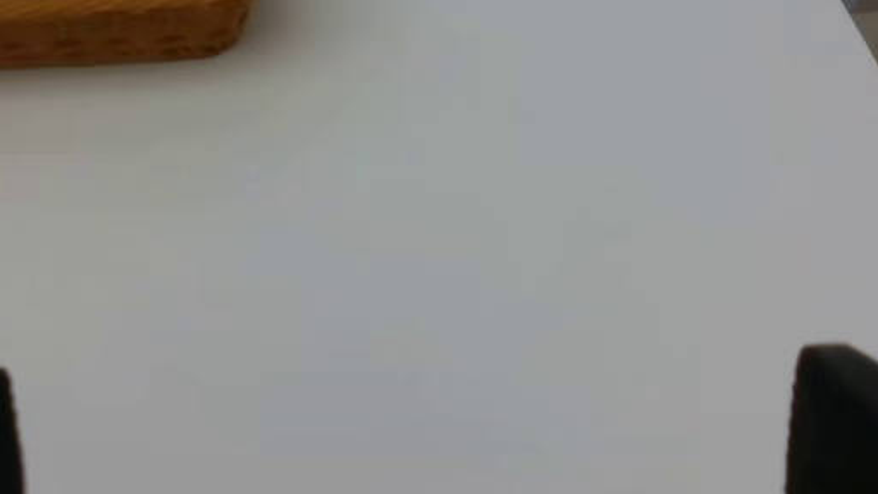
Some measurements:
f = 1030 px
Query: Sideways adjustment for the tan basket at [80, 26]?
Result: 0.141 meters left to line up with the tan basket at [80, 26].
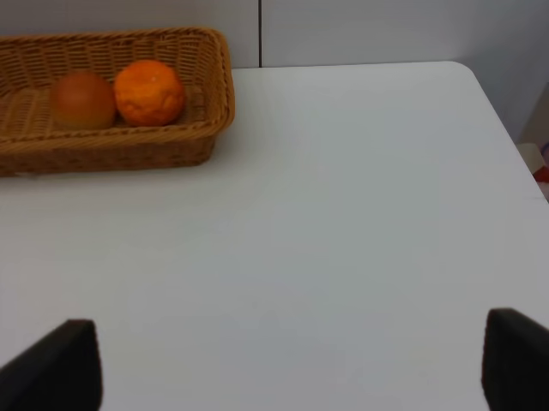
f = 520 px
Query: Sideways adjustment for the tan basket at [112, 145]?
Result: 0.150 meters left to line up with the tan basket at [112, 145].
